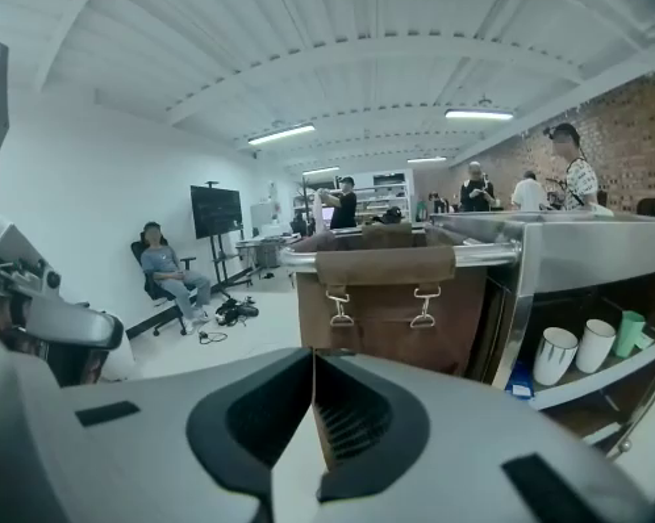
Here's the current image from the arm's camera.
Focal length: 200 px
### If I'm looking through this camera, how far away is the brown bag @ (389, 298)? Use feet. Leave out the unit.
0.8

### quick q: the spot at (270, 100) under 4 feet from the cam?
no

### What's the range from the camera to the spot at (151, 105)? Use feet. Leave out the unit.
5.8

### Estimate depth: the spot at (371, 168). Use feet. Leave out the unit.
14.9

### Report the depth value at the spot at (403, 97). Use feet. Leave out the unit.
8.6

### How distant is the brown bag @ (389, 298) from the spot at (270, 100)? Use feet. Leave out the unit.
11.7

